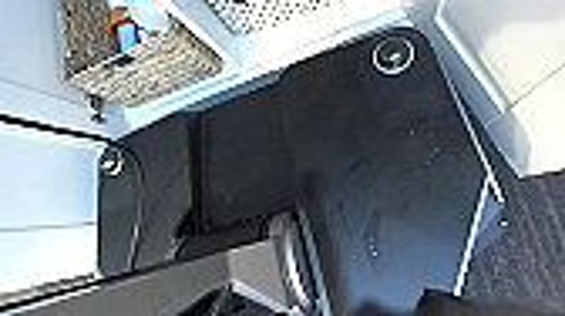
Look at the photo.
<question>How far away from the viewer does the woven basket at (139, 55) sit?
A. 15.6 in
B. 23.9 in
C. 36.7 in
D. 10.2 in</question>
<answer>B</answer>
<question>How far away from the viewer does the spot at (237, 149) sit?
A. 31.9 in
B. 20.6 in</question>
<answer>B</answer>
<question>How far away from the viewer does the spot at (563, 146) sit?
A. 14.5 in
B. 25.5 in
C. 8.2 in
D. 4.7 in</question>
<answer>A</answer>
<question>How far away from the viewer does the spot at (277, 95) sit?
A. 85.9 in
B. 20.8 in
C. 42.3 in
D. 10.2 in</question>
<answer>B</answer>
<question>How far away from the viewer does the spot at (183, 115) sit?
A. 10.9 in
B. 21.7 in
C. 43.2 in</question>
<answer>B</answer>
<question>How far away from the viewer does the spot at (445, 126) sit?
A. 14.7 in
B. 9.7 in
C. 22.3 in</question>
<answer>A</answer>
